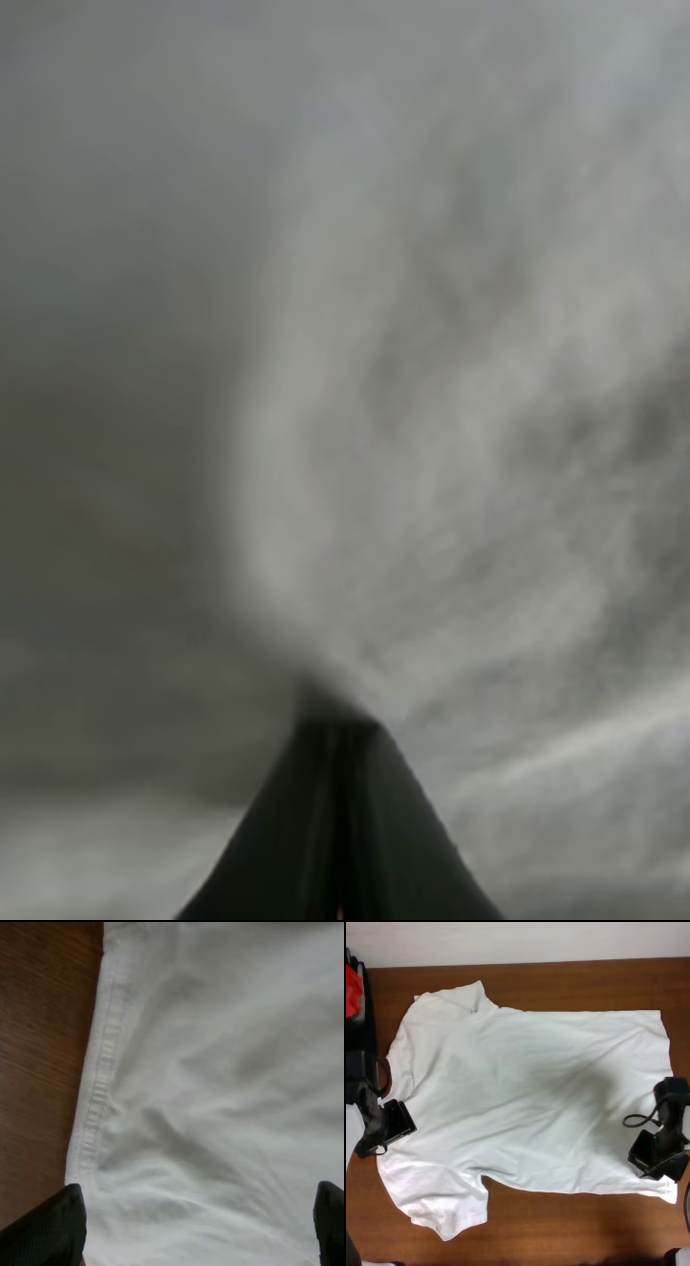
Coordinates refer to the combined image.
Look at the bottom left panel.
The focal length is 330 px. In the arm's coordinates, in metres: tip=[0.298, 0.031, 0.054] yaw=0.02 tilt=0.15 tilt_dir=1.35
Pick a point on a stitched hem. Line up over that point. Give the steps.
Stitched hem: pixel (105, 1052)
Where the gripper would land: (196, 1114)
Gap right in the image ≈ -0.039 m
Gap up in the image ≈ 0.030 m
Image right, in the arm's axes = (cos(yaw), sin(yaw)) = (cos(0.02), sin(0.02)) = (1.000, 0.020)
Image up, in the arm's axes = (-sin(yaw), cos(yaw)) = (-0.020, 1.000)
Move = gap right · image right + gap up · image up = -0.039 · (1.000, 0.020) + 0.030 · (-0.020, 1.000) = (-0.040, 0.029) m
New position = tip + move = (0.298, 0.031) + (-0.040, 0.029) = (0.258, 0.060) m
Length of the move = √((-0.040)² + 0.029²) = 0.049 m
Lined up before moving (within 0.02 m)? 0.049 ≥ 0.02, so no
